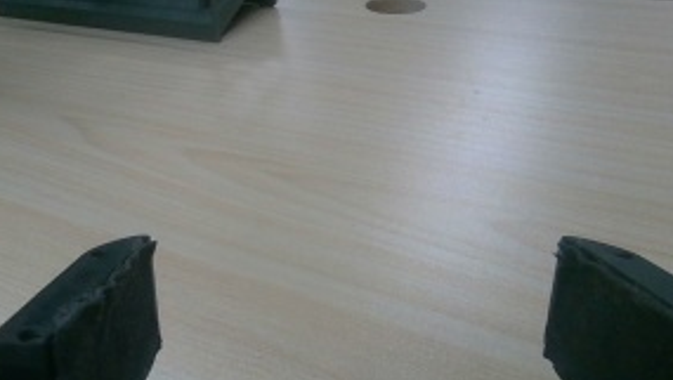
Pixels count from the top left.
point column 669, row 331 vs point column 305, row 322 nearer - Point column 669, row 331.
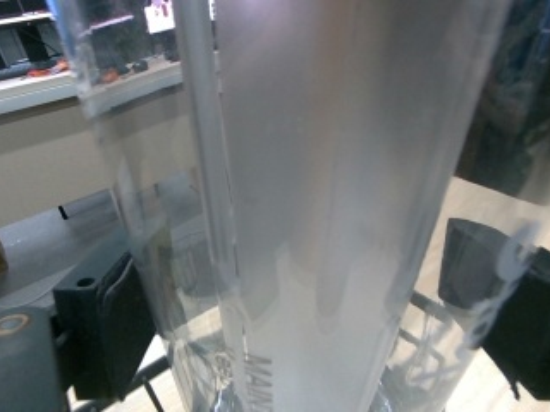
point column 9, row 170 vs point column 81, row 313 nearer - Point column 81, row 313.
